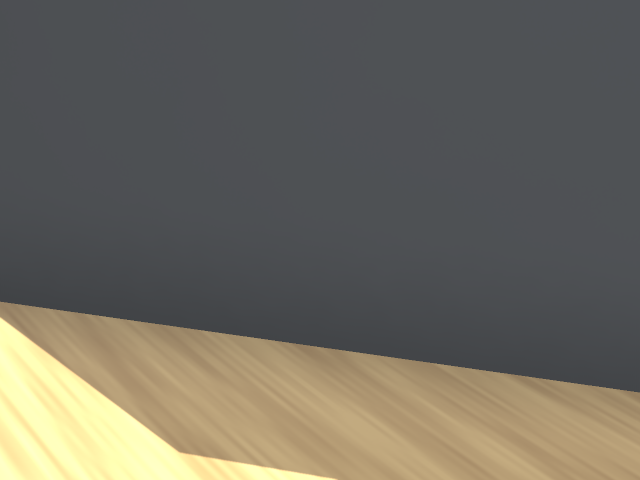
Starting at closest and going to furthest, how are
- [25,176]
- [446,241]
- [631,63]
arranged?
1. [631,63]
2. [446,241]
3. [25,176]

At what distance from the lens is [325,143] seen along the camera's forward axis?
0.355m

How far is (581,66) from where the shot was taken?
1.075ft

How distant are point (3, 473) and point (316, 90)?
0.439 ft

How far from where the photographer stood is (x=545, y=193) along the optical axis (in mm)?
340

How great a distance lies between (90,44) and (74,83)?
13mm

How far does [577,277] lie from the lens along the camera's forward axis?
344 millimetres

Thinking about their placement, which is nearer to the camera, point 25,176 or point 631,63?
point 631,63

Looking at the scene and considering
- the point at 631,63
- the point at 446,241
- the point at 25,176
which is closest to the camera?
the point at 631,63

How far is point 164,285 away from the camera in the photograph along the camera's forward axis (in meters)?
0.383

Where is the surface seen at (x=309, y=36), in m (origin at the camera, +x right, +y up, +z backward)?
(-0.003, 0.056, -0.347)

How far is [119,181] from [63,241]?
0.029 m

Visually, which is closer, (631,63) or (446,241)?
(631,63)

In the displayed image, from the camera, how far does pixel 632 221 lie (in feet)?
1.101

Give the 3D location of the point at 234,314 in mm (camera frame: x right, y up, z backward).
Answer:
(-26, -23, -379)

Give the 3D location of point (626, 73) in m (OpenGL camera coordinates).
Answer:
(0.080, 0.043, -0.325)

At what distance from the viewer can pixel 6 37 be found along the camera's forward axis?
37.4 centimetres

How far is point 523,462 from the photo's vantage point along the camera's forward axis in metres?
0.307

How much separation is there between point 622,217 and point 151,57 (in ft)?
0.461

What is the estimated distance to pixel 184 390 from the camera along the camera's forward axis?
34.2 centimetres

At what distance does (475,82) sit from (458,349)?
78 millimetres

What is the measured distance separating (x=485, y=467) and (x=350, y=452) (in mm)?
33

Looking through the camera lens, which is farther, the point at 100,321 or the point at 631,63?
the point at 100,321
